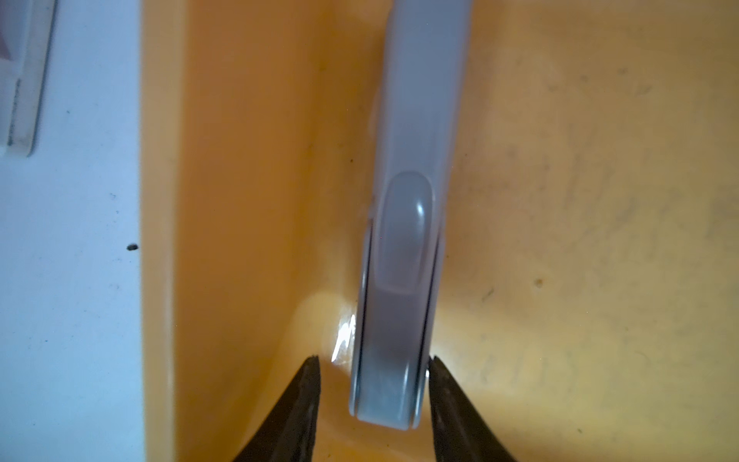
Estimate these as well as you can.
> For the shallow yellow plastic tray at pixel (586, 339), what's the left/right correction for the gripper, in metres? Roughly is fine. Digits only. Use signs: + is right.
0.10
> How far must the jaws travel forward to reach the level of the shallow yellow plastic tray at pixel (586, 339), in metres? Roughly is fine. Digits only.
0.02
